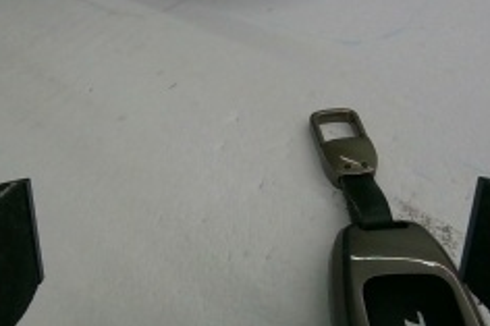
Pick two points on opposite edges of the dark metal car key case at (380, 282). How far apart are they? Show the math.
Physical span ≈ 3.6 cm
Opposite edges: (331, 299), (449, 259)
Apparent span = √((449 − 331)² + (299 − 259)²) = 125 px
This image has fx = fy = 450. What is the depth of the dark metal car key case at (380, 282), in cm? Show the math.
Distance from the camera = focal length × physical span / apparent span = 450 × 3.6 / 125 = 13.0 cm
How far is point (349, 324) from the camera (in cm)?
12.7
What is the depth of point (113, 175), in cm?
19.6
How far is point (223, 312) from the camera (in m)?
0.149
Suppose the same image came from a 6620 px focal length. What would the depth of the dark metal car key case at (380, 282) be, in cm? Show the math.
Distance from the camera = focal length × physical span / apparent span = 6620 × 3.6 / 125 = 190.7 cm
